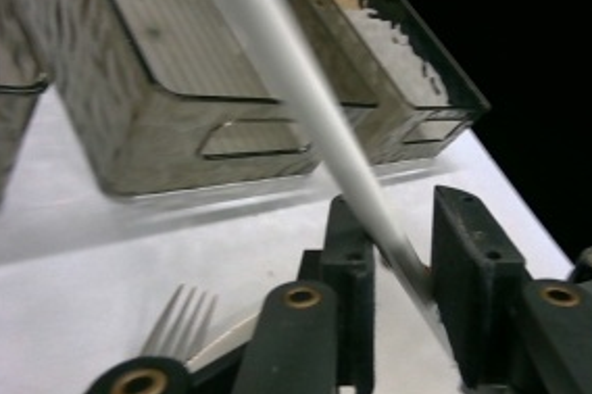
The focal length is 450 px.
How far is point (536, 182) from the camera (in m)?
1.062
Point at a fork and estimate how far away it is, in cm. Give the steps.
Location: (176, 340)
Edge pixels: (160, 317), (206, 337)
Apparent span = √((206 - 160)² + (337 - 317)²) = 50 px
Physical span ≈ 2.3 cm
Distance = focal length × physical span / apparent span = 450 × 2.3 / 50 = 20.7 cm
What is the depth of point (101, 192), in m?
0.222
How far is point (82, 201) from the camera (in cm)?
21.3
